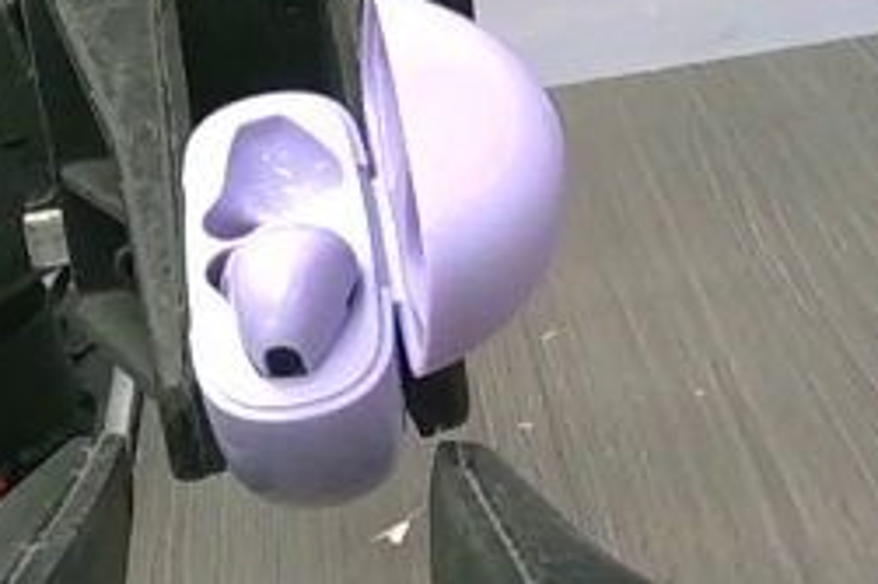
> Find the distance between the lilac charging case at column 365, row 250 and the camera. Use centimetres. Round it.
14
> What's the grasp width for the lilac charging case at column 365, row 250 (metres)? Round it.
0.05
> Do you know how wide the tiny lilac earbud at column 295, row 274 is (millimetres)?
12
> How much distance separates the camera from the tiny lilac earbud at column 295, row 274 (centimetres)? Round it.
13
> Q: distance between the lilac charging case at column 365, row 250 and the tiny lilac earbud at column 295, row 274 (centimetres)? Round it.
1
